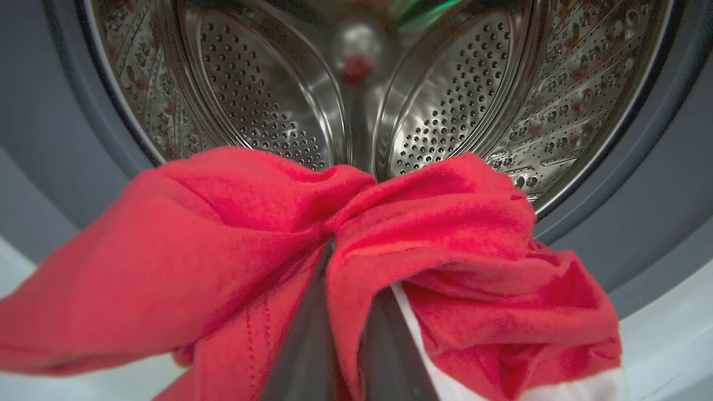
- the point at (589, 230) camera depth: 5.8 inches
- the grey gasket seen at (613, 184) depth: 5.7 inches
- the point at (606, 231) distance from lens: 5.4 inches
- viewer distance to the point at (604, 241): 5.4 inches
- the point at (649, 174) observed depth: 5.1 inches
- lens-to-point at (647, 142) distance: 5.3 inches
